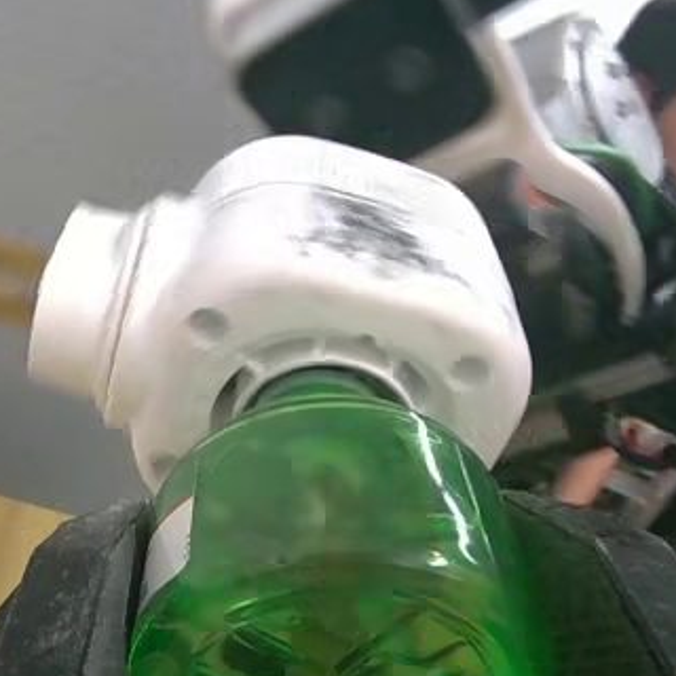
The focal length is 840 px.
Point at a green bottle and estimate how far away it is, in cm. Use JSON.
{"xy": [345, 662], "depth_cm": 8.1}
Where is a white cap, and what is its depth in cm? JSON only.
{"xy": [77, 320], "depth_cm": 11.6}
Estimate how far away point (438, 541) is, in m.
0.076
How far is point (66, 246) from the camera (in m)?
0.119
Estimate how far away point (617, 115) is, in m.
0.239
